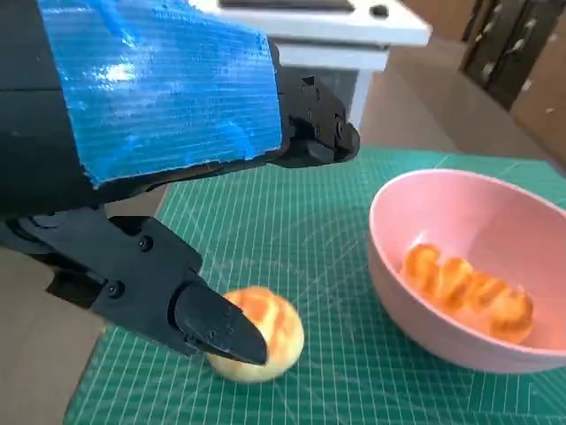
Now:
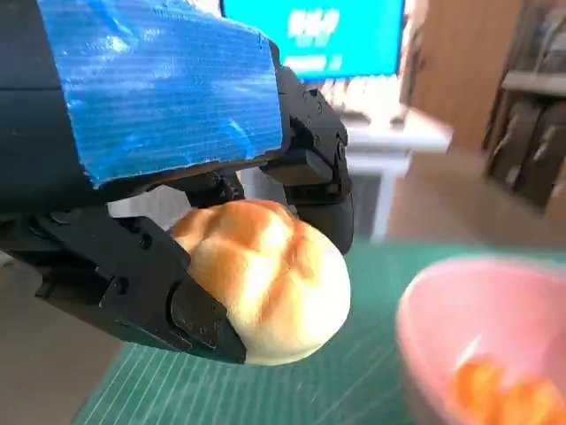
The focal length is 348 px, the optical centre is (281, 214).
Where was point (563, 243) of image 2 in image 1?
[521, 140]
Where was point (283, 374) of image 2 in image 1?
[276, 260]
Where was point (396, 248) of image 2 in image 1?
[369, 152]
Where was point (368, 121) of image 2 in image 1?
[348, 8]
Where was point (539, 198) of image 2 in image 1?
[508, 95]
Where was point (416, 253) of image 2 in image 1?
[386, 157]
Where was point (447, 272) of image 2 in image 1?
[410, 178]
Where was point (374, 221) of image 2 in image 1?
[348, 119]
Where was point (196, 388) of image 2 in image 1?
[208, 271]
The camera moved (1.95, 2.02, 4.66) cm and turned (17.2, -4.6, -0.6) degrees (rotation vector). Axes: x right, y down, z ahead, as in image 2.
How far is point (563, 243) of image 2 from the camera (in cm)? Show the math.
Match in image 1: (521, 140)
Lens distortion: small
Without the rotation = (521, 140) rotated by (-17.2, 4.6, 0.6) degrees = (560, 247)
Parallax in y = 247 - 243 = 4 px, too small to triangulate
Estimated depth ~ 187.2 cm
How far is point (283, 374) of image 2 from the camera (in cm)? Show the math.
Match in image 1: (276, 260)
Lens distortion: small
Without the rotation = (276, 260) rotated by (-17.2, 4.6, 0.6) degrees = (304, 375)
Parallax in x = 304 - 283 = 21 px
Pixels from centre = 304 - 281 = 23 px
Depth = (focal length * move right - pixels from centre * move ahead) / parallax = (348 * 1.95 - 23 * 4.66) / 21 = (678.6 - 107.18) / 21 = 571.42 / 21 = 27.2 cm
